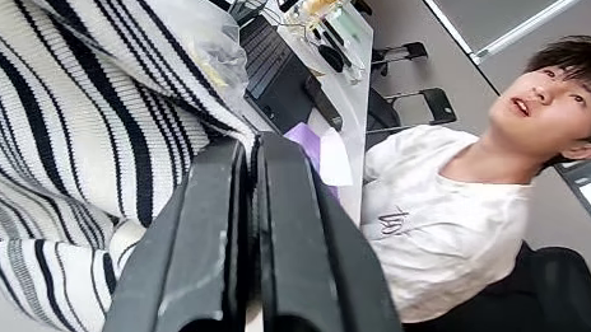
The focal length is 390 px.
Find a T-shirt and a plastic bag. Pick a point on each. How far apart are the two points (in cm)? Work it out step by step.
T-shirt: pixel (443, 235), depth ≈ 68.9 cm
Plastic bag: pixel (226, 55), depth ≈ 59.7 cm
Offset across the image ≈ 48.9 cm
Depth offset = 68.9 - 59.7 = 9.2 cm
Total distance = √(offset across the image² + depth offset²) = √(48.9² + 9.2²) = 49.8 cm
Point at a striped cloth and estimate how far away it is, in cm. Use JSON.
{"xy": [33, 115], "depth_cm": 11.0}
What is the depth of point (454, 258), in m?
0.67
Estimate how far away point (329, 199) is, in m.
0.07
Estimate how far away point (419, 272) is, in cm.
68.1
